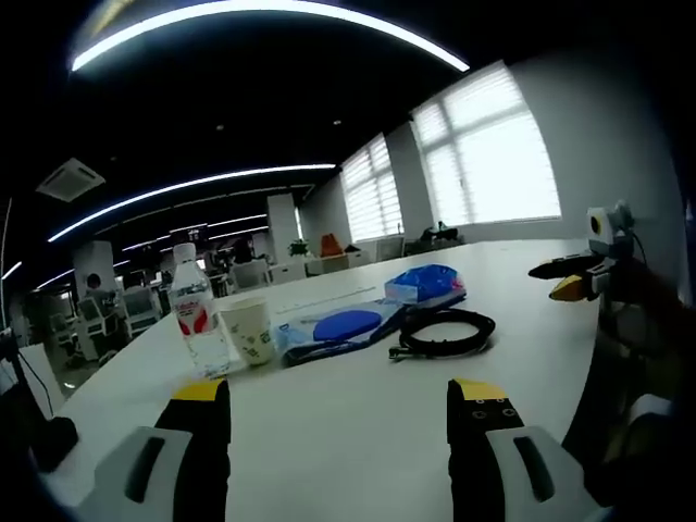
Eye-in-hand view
**Question:** Estimate the distance between the camera and the spot at pixel (465,96). Roughly is fine.
**Answer:** 176 cm.

**Question:** Who is nearer to the camera, the spot at pixel (252,425) or the spot at pixel (291,185)?
**Answer:** The spot at pixel (252,425).

**Question:** What's the z-distance of the spot at pixel (270,358) from the camera? Roughly is fine.
**Answer:** 30 cm.

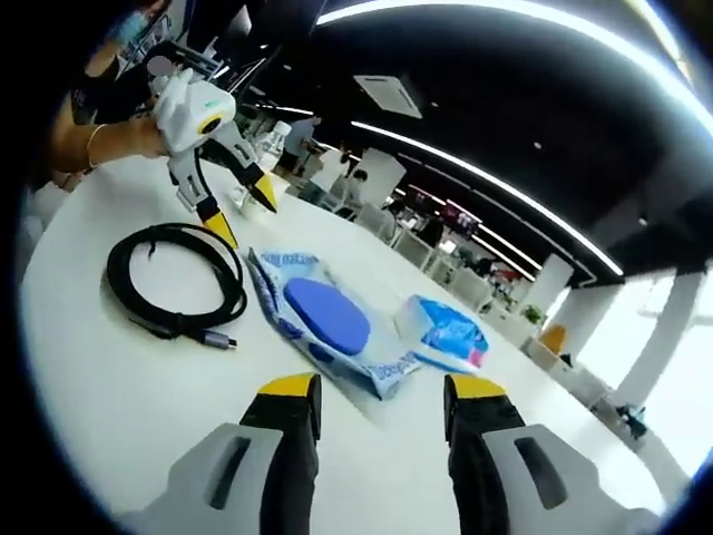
**Question:** Estimate the distance between the camera and the spot at pixel (198,368). Roughly is fine.
**Answer:** 10 cm.

**Question:** Who is nearer to the camera, the spot at pixel (509,128) or the spot at pixel (194,396)?
**Answer:** The spot at pixel (194,396).

**Question:** What's the z-distance of the spot at pixel (404,405) from the camera? Roughly is fine.
**Answer:** 19 cm.

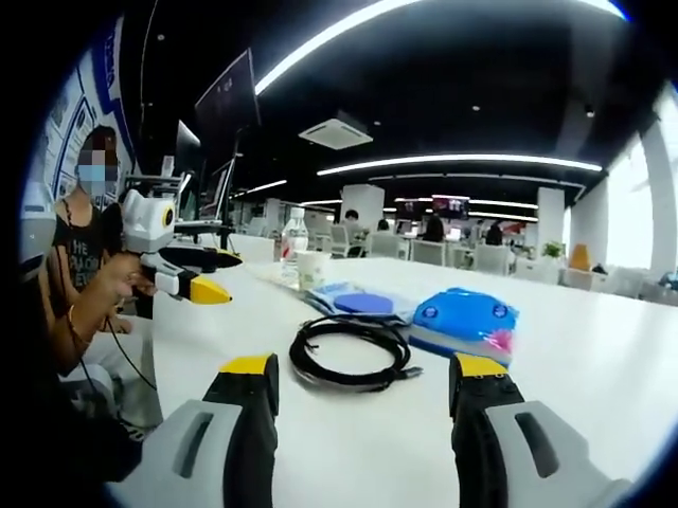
**Question:** Estimate the distance between the camera and the spot at pixel (462,79). Roughly is fine.
**Answer:** 174 cm.

**Question:** Who is nearer to the camera, the spot at pixel (399,69) or the spot at pixel (550,264)?
**Answer:** The spot at pixel (399,69).

**Question:** What's the z-distance of the spot at pixel (278,203) from the camera? Roughly is fine.
**Answer:** 468 cm.

